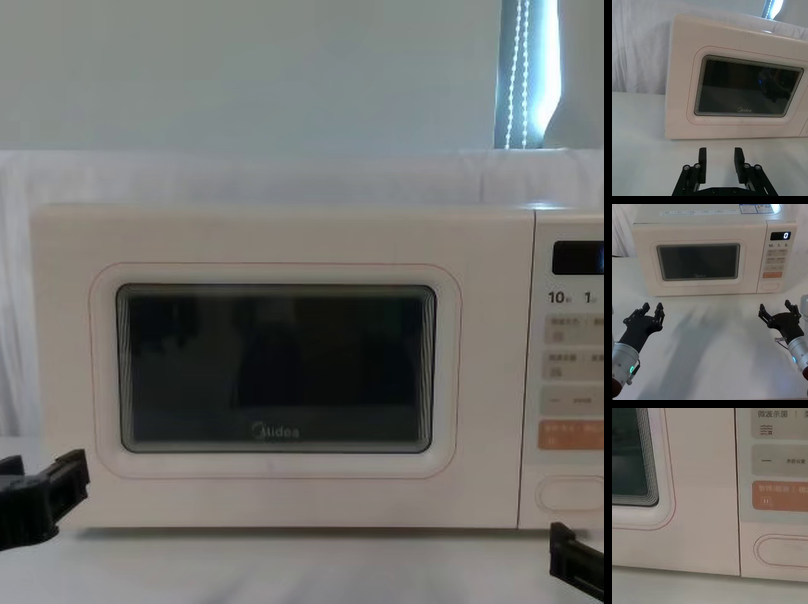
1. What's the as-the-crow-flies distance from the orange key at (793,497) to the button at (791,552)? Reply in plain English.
Close to 47 mm.
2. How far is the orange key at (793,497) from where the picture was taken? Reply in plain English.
Roughly 244 mm.
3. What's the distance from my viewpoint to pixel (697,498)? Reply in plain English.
I'd estimate 265 mm.
